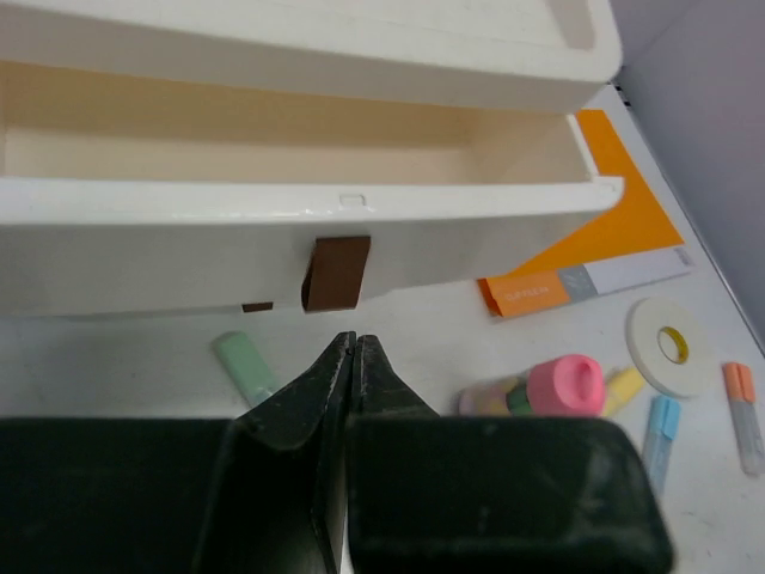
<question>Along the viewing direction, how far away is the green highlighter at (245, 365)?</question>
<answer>I'd estimate 340 mm.</answer>
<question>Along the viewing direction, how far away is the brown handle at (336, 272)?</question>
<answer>I'd estimate 171 mm.</answer>
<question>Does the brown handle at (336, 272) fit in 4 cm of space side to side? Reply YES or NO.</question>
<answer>YES</answer>
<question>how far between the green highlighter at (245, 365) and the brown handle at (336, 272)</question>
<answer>196 mm</answer>
